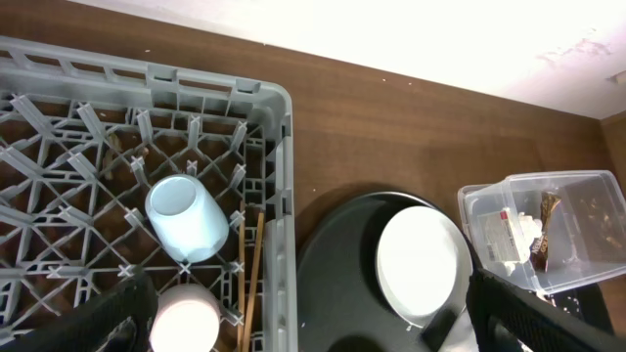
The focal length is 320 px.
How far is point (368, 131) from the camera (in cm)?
56.7
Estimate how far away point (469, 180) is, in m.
0.624
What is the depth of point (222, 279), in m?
0.390
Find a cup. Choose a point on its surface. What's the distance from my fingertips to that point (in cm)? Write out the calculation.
Where the fingertips would meet: pixel (310, 289), depth: about 9.5 cm
Cup: pixel (186, 214), depth: about 30.0 cm
Ahead = object depth - fingertip depth = 30.0 - 9.5 = 20.5 cm
Right of the fingertips: about -12.0 cm
Down from the fingertips: about 0.2 cm
Total distance = sqrt(ahead^2 + right^2 + down^2) = sqrt(20.5^2 + (-12.0)^2 + 0.2^2) = 23.8 cm
